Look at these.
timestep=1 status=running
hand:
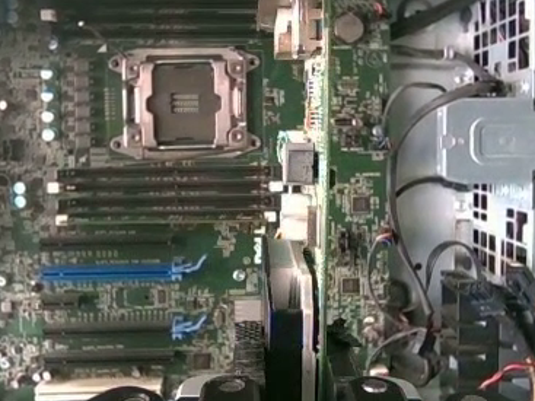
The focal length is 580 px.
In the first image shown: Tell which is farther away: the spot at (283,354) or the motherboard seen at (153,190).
the motherboard seen at (153,190)
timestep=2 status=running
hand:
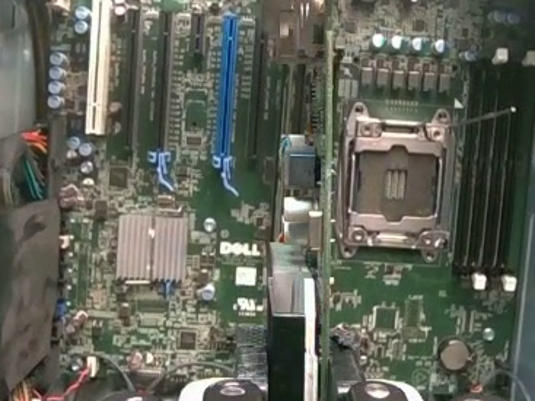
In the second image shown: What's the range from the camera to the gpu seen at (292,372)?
125 millimeters
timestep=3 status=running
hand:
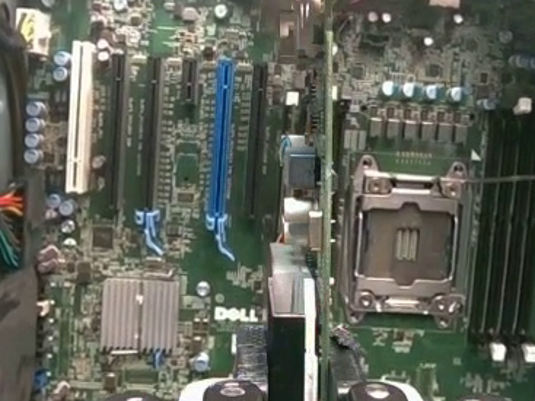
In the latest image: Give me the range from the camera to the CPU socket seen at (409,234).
350 millimeters
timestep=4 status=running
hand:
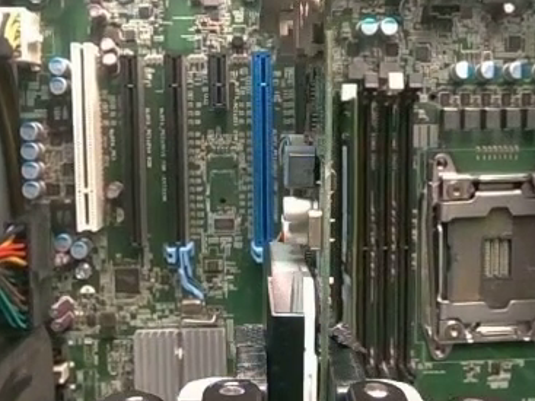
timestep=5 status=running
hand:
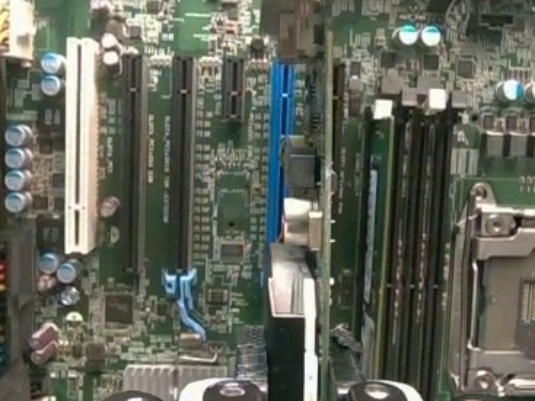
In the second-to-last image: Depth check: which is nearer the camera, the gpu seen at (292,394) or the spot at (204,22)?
the gpu seen at (292,394)
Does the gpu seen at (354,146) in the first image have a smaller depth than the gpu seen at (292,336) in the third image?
no
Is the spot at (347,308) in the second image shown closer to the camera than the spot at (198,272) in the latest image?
no
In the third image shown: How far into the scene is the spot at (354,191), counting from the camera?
343 millimeters
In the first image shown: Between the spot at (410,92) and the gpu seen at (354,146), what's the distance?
58 millimeters
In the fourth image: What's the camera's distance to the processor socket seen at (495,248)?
286 millimeters
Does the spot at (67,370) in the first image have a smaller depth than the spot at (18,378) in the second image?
no
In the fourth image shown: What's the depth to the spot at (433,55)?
274 millimeters
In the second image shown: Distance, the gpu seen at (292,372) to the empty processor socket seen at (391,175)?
272 millimeters
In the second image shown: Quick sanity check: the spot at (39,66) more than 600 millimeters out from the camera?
no
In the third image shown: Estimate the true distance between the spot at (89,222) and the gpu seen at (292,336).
243 millimeters
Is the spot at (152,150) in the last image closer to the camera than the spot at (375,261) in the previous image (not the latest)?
yes
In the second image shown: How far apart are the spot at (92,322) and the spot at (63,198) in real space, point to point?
86 millimeters
